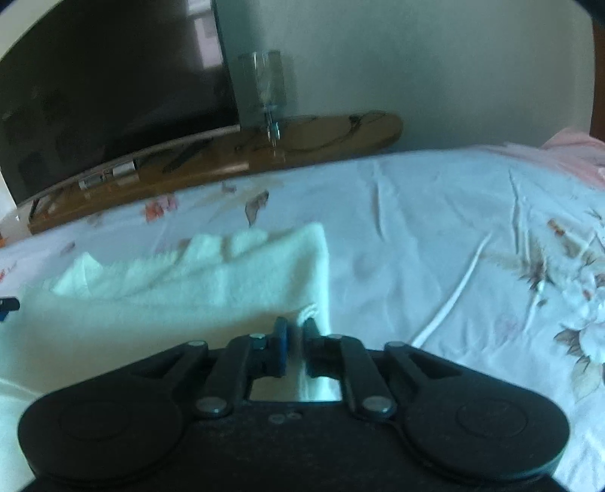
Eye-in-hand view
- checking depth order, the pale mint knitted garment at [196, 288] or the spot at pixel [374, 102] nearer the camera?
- Looking at the pale mint knitted garment at [196, 288] and the spot at pixel [374, 102], what sits nearer the lens is the pale mint knitted garment at [196, 288].
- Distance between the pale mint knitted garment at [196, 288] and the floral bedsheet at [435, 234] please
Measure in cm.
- A string stretched from the pale mint knitted garment at [196, 288] to the floral bedsheet at [435, 234] would measure 21.8 centimeters.
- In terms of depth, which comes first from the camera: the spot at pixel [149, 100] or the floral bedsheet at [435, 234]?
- For the spot at pixel [149, 100] versus the floral bedsheet at [435, 234], closer to the camera is the floral bedsheet at [435, 234].
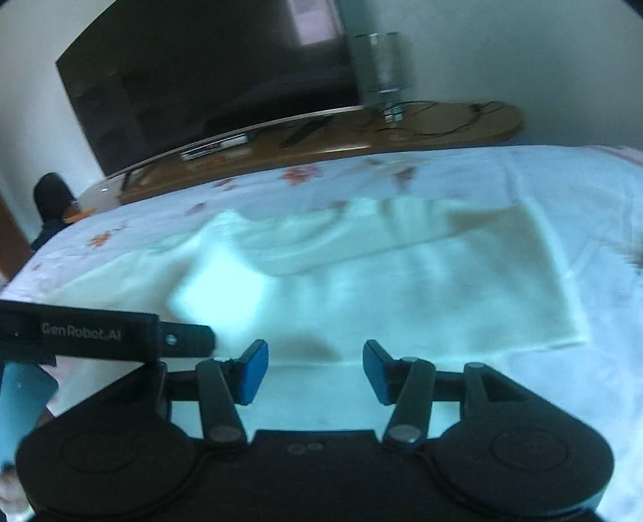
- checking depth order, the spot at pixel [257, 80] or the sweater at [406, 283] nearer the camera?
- Looking at the spot at pixel [257, 80] and the sweater at [406, 283], what sits nearer the lens is the sweater at [406, 283].
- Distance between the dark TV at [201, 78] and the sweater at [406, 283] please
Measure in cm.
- A string stretched from the dark TV at [201, 78] to the sweater at [406, 283] would measure 94.4 centimeters.
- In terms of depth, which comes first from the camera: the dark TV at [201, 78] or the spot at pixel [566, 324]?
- For the dark TV at [201, 78] versus the spot at pixel [566, 324], closer to the camera is the spot at pixel [566, 324].
